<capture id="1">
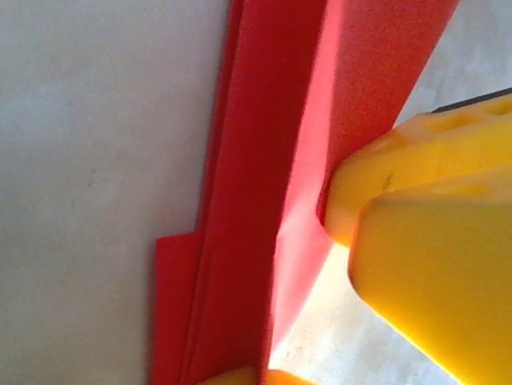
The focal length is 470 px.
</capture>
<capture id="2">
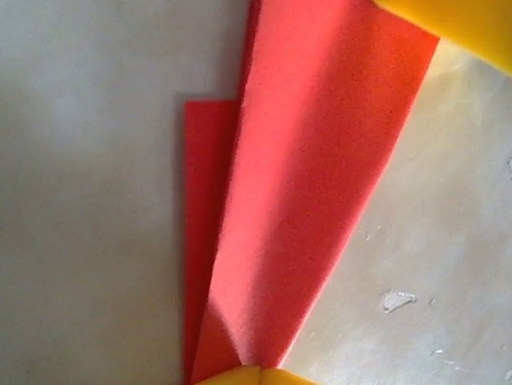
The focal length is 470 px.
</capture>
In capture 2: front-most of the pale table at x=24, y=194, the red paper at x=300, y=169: the pale table
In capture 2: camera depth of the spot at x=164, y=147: 7.1 centimetres
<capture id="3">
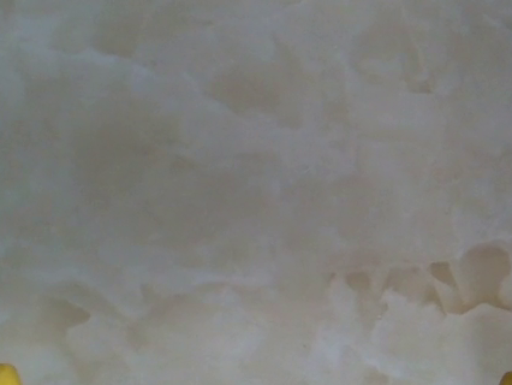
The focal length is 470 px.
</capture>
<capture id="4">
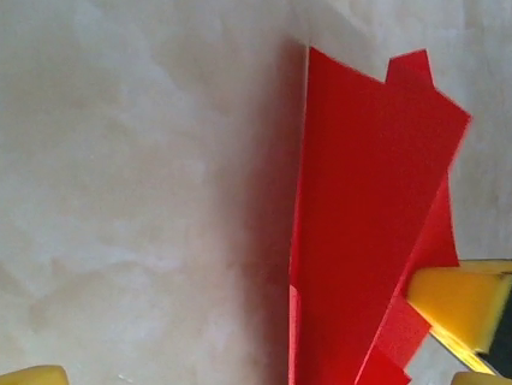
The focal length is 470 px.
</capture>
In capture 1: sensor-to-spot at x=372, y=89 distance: 9.1 centimetres
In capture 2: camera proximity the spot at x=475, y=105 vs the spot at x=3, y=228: the spot at x=3, y=228
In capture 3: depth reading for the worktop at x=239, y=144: 15.4 centimetres
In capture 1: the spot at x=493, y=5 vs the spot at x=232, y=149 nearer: the spot at x=232, y=149
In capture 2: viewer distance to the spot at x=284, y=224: 8.4 centimetres
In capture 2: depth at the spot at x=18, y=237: 6.3 centimetres
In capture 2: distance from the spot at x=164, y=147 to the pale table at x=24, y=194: 2.0 centimetres
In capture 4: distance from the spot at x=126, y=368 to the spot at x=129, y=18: 10.2 centimetres
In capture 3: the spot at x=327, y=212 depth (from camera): 16.4 centimetres
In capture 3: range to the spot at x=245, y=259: 15.3 centimetres
